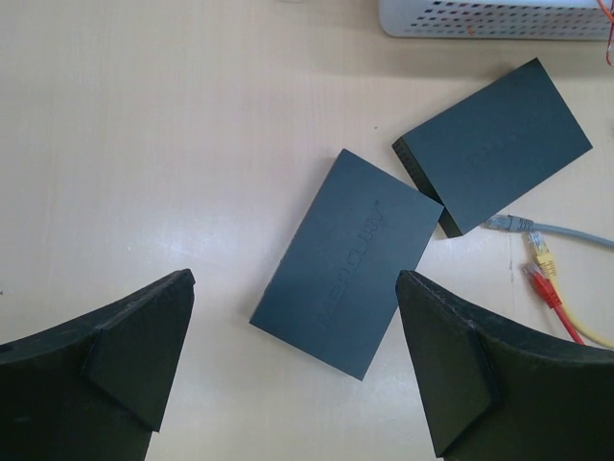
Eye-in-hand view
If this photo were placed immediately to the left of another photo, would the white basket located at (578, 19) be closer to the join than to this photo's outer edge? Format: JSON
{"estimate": "yes"}
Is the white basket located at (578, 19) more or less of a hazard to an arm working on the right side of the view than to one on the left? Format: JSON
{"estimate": "more"}
